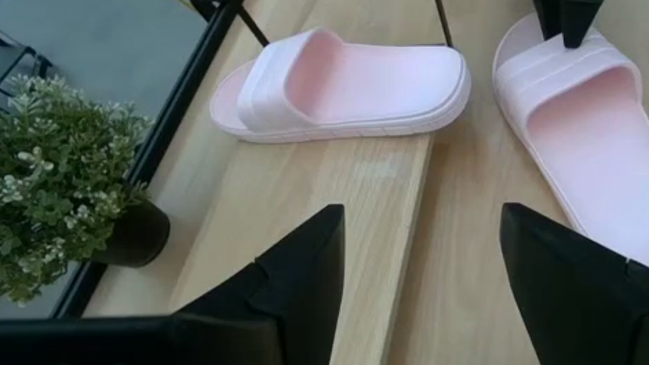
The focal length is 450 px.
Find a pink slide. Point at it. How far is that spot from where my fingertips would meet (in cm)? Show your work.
Where the fingertips would meet: at (421, 218), depth ≈ 11.0 cm
Pink slide: at (567, 90), depth ≈ 34.2 cm
Forward = object depth − fingertip depth = 34.2 − 11.0 = 23.2 cm
Right of the fingertips ≈ 13.3 cm
Down from the fingertips ≈ -5.8 cm
Straight-line distance = √(forward² + right² + down²) = √(23.2² + 13.3² + (-5.8)²) = 27.4 cm
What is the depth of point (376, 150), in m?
0.386
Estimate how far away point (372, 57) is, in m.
0.399
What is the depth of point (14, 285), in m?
0.319
